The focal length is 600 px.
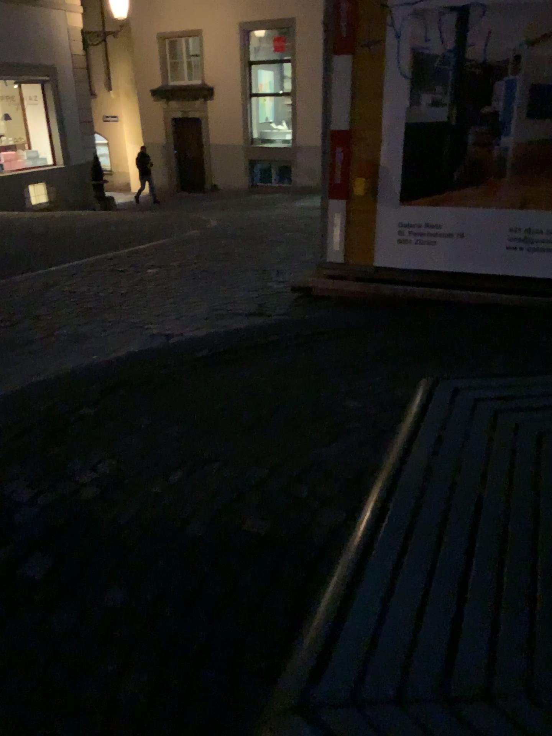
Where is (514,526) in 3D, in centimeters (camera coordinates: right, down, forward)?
(57, 40, 144)

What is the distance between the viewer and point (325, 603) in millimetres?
1182

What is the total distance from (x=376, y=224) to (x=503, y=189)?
935 mm

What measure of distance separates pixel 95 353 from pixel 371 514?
2.96 m

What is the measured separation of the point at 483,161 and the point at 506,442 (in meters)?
3.09

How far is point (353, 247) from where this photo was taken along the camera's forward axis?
496 centimetres

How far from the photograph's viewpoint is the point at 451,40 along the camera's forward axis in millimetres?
4098

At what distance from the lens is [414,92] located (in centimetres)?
428

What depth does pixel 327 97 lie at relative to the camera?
4.52 metres

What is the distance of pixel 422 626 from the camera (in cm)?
119

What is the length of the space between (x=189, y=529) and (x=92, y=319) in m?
3.04

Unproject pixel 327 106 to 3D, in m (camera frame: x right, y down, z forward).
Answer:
(0.40, -1.91, 4.54)

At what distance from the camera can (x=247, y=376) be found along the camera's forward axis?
333cm

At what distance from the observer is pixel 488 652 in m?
1.10

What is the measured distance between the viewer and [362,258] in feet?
16.1

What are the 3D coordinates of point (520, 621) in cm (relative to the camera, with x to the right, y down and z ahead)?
(48, 51, 119)

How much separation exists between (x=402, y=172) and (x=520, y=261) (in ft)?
3.56
